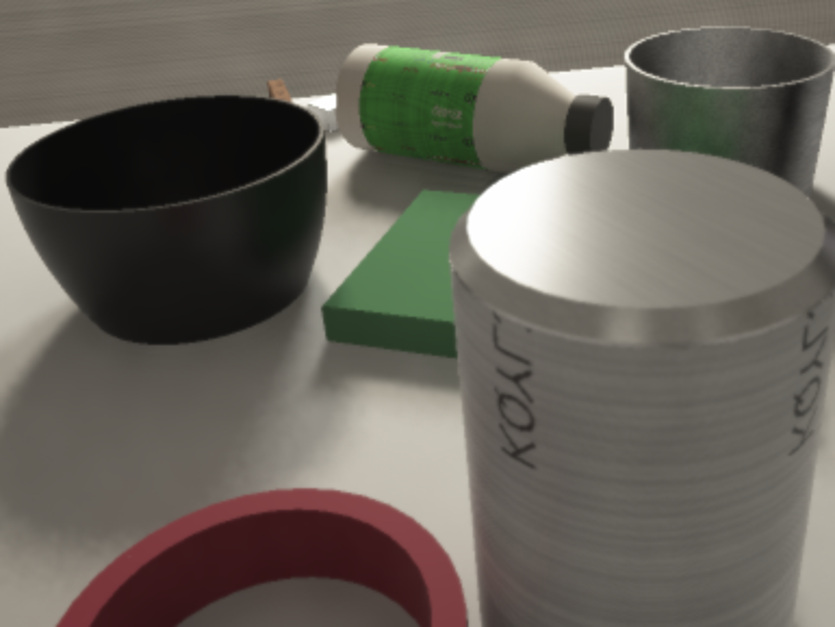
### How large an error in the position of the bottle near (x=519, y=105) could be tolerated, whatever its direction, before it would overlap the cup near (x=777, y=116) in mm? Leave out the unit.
10

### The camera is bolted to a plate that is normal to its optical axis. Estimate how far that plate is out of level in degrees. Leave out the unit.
58

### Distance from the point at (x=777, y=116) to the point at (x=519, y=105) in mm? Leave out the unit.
117

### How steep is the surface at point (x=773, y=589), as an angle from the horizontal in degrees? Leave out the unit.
90

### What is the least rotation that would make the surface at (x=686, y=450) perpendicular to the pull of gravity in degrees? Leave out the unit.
90

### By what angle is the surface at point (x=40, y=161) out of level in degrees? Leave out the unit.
87

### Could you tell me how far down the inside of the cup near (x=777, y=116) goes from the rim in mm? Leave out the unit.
60

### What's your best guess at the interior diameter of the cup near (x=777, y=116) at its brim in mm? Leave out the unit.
86

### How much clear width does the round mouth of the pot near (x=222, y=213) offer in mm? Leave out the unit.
112

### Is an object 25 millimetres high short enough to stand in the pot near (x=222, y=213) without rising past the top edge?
yes

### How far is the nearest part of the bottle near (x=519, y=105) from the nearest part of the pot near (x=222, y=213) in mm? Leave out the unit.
70

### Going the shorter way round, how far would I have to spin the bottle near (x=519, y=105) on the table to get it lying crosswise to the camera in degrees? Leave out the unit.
32

